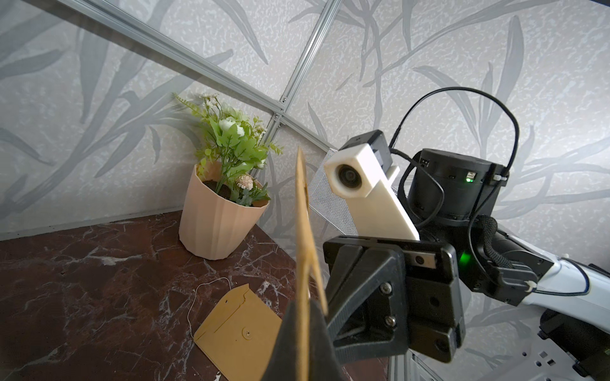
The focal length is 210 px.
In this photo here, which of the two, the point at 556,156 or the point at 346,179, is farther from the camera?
the point at 556,156

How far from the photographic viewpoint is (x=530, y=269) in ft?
0.695

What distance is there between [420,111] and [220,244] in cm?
66.4

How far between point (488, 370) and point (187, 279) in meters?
0.840

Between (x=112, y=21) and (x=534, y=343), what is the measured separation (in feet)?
2.591

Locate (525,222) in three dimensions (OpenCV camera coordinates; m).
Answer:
(0.577, 0.080, 0.556)

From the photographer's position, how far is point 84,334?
31.5 cm

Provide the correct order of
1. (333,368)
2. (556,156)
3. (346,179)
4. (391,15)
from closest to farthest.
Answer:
1. (333,368)
2. (346,179)
3. (556,156)
4. (391,15)

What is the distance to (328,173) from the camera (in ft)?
0.525

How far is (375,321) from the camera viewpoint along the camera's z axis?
15.2 centimetres

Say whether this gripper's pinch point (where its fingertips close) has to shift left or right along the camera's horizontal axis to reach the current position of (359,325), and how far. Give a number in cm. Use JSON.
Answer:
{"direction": "right", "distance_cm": 4.0}

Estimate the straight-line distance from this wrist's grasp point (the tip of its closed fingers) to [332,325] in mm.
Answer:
38

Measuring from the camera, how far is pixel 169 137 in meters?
0.538

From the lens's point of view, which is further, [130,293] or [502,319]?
[502,319]

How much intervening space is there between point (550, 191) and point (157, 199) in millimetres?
1028

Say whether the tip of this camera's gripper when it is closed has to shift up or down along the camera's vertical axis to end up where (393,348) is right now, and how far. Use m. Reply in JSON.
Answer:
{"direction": "down", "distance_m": 0.049}

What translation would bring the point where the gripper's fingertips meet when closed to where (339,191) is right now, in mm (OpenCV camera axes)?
(27, -49, 68)

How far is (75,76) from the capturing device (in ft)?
1.147

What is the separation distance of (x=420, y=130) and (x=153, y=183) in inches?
30.31

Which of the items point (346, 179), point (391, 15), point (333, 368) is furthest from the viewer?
point (391, 15)

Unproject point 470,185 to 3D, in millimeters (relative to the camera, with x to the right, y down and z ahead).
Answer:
(148, -3, 189)

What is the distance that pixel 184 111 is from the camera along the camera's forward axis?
1.751 ft

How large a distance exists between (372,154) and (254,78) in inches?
23.89

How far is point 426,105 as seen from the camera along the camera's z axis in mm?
632

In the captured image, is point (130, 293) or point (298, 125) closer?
point (130, 293)

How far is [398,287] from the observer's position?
14.7 centimetres

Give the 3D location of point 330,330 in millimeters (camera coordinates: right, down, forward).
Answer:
(15, 75, 121)
